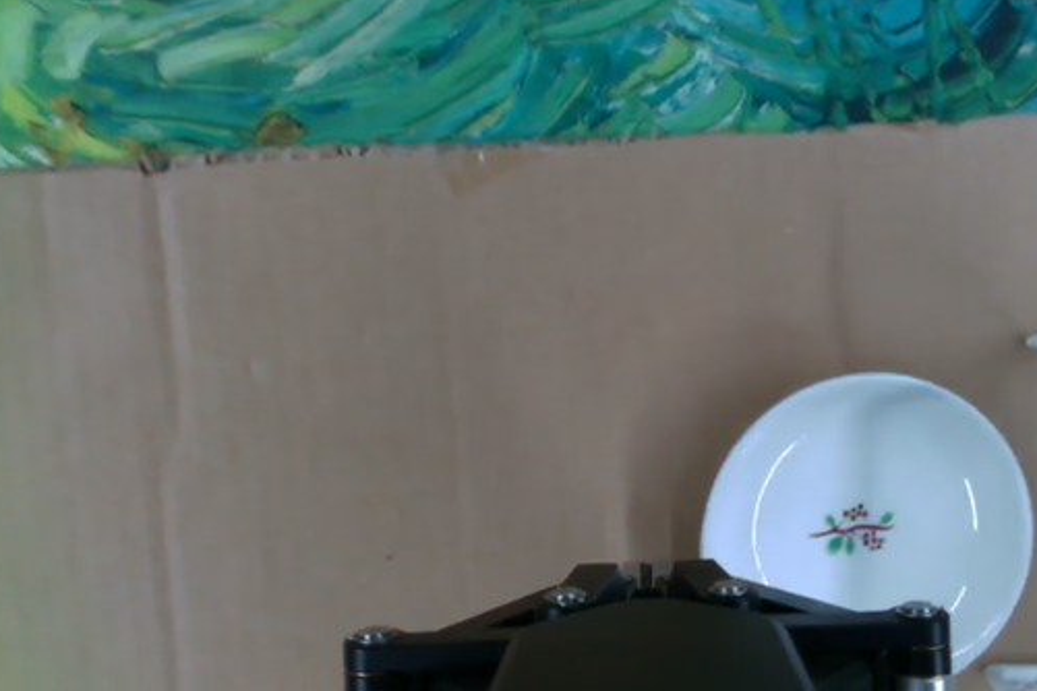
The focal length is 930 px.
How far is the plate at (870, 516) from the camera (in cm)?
28.9
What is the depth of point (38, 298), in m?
0.267
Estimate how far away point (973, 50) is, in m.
0.294
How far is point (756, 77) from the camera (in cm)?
28.8
